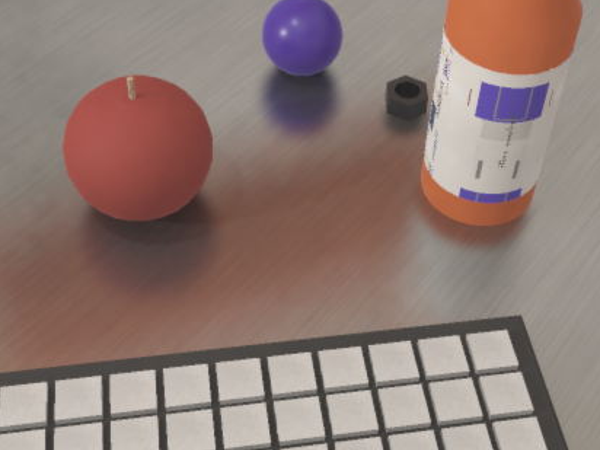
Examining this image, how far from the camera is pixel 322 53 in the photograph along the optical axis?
0.49m

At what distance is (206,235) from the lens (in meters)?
0.45

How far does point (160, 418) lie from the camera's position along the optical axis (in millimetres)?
371

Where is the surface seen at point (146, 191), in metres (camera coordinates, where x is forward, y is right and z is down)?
(0.415, -0.061, -0.013)

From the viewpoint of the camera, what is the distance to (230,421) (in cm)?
36.7

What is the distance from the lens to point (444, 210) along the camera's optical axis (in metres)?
0.45

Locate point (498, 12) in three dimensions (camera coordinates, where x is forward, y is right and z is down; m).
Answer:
(0.372, 0.073, -0.078)

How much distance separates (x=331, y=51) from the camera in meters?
0.49

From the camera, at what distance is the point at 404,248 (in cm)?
44.2

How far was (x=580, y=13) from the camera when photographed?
385 millimetres

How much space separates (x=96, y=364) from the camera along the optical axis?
385 millimetres

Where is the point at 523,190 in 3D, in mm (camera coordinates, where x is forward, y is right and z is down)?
(441, 96, -15)
